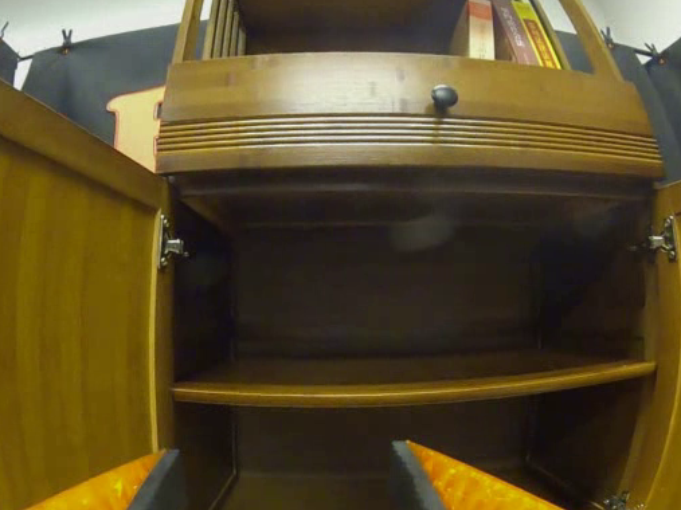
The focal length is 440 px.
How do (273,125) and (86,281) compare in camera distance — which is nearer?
(86,281)

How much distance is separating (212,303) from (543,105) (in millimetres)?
502

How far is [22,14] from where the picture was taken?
4.849ft

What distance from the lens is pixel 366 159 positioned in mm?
397

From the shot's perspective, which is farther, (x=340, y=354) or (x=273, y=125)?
(x=340, y=354)

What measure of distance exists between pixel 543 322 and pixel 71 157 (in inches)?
29.71

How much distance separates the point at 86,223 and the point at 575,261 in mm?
648

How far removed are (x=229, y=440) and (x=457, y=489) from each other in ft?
2.07

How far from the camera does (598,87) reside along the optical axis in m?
0.42

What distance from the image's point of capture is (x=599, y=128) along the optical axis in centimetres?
41.2

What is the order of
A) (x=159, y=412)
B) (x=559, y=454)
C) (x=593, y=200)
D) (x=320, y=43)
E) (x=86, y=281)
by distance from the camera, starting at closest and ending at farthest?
(x=86, y=281)
(x=159, y=412)
(x=593, y=200)
(x=559, y=454)
(x=320, y=43)

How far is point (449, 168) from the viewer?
0.40 metres

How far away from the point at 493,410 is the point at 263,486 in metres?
0.45

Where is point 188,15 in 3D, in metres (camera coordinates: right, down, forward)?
(-0.192, -0.373, 0.473)

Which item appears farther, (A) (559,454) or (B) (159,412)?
(A) (559,454)

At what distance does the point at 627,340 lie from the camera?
45.3 cm

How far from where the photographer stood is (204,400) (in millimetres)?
375

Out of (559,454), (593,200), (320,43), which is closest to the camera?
(593,200)

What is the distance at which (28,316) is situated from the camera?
7.59 inches

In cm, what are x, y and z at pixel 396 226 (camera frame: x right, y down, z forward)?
(9.8, -5.6, 73.7)

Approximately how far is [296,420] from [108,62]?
3.797ft

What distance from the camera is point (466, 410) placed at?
73.1cm

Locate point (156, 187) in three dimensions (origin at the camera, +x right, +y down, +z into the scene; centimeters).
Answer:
(-16.8, -7.2, 36.5)
